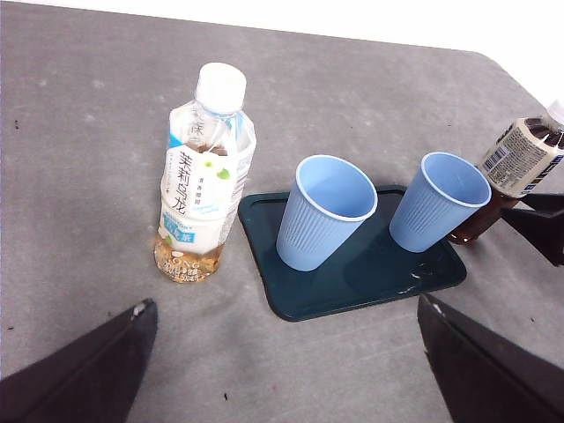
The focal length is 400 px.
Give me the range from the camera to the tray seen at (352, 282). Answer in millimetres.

Around 442 mm

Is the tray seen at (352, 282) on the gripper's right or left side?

Right

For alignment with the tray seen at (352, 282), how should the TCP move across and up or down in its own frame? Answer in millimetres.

Right 70 mm, down 156 mm

